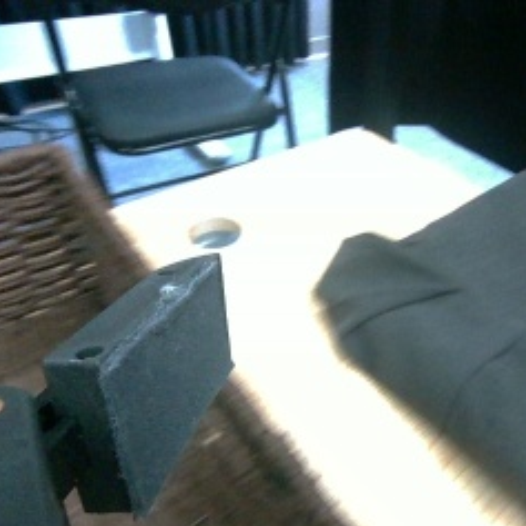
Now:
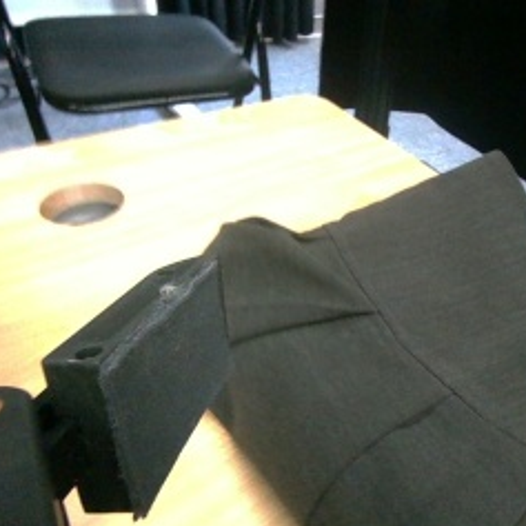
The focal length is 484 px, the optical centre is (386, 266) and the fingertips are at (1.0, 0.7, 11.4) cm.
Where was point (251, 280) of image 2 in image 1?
[375, 274]
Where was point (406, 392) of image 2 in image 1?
[492, 338]
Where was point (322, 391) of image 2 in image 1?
[439, 341]
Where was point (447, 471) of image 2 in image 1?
out of view
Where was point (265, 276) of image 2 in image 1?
[383, 271]
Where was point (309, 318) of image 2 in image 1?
[420, 296]
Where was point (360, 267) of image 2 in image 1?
[446, 260]
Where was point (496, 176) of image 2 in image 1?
out of view
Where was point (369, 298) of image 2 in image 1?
[456, 280]
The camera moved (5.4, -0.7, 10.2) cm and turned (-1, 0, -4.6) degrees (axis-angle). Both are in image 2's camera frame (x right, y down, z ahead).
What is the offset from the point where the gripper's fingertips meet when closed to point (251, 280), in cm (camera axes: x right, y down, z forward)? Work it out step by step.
Same point in image 1: (375, 274)
Lens distortion: small
Corrected for the turn = (375, 274) rotated by (1, 0, 4.6) degrees = (375, 265)
Parallax in x = 375 - 251 = 124 px
Pixels from centre = 375 - 386 = -11 px
Depth = (focal length * move right - pixels from centre * move ahead) / parallax = (484 * 5.4 - (-11) * 10.2) / 124 = (2613.6 - (-112.2)) / 124 = 2725.8 / 124 = 22.0 cm
Right of the camera = (x - centre x) * depth / focal length = (251 - 386) * 22.0 / 484 = -6.1 cm
Down from the camera = (y - centre y) * depth / focal length = (280 - 266) * 22.0 / 484 = 0.6 cm
From the fingertips = (right, down, depth) - fingertips = (-6.1, 0.6, 22.0) - (1.0, 0.7, 11.4) = (-7.1, -0.1, 10.6) cm
If I closed now, would that point be between the fingertips? no
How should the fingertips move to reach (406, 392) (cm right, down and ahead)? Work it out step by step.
Same point in image 1: (492, 338)
Lens distortion: small
Corrected for the turn = (492, 338) rotated by (1, 0, 4.6) degrees = (486, 338)
Parallax in x = 486 - 406 = 80 px
Pixels from centre = 486 - 386 = 100 px
Depth = (focal length * move right - pixels from centre * move ahead) / parallax = (484 * 5.4 - 100 * 10.2) / 80 = (2613.6 - 1020) / 80 = 1593.6 / 80 = 19.9 cm
Right of the camera = (x - centre x) * depth / focal length = (406 - 386) * 19.9 / 484 = 0.8 cm
Down from the camera = (y - centre y) * depth / focal length = (392 - 266) * 19.9 / 484 = 5.2 cm
From the fingertips = (right, down, depth) - fingertips = (0.8, 5.2, 19.9) - (1.0, 0.7, 11.4) = (-0.2, 4.5, 8.5) cm
If I closed now, would that point be between the fingertips? no
